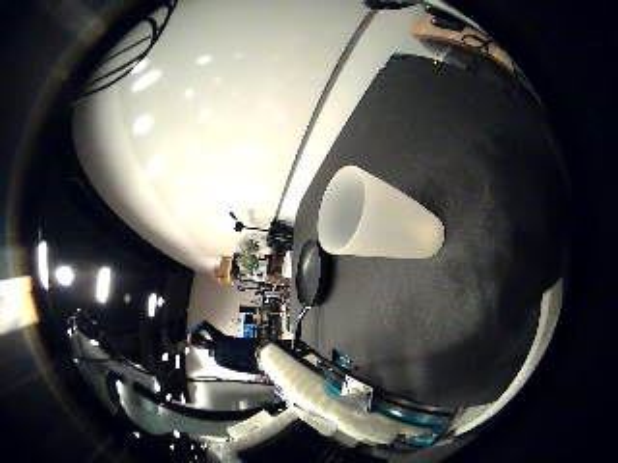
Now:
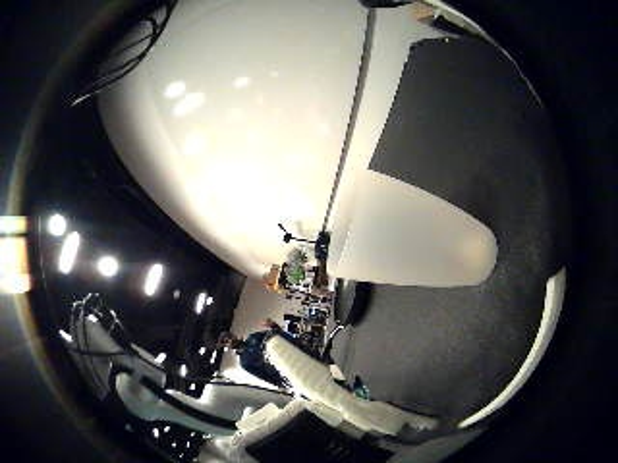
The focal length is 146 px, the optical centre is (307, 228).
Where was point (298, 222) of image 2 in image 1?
[250, 211]
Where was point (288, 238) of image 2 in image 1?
[240, 227]
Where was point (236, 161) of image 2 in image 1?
[188, 143]
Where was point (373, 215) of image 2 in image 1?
[374, 206]
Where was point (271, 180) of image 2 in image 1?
[224, 165]
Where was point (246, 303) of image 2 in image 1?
[197, 300]
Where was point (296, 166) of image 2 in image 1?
[252, 152]
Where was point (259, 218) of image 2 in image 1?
[208, 207]
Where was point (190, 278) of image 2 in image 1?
[139, 280]
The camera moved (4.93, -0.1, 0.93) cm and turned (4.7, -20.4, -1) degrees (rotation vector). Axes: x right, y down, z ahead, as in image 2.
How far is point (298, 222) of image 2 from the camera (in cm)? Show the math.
Same point in image 1: (250, 211)
Lens distortion: small
Without the rotation = (250, 211) rotated by (-4.7, 20.4, 1) degrees = (305, 223)
Disparity in x = 305 − 298 = 7 px, too small to triangulate
Depth ≈ 143.5 cm
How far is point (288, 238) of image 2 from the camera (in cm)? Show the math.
Same point in image 1: (240, 227)
Lens distortion: small
Without the rotation = (240, 227) rotated by (-4.7, 20.4, 1) degrees = (296, 238)
Disparity in x = 296 − 288 = 8 px, too small to triangulate
Depth ≈ 149.2 cm
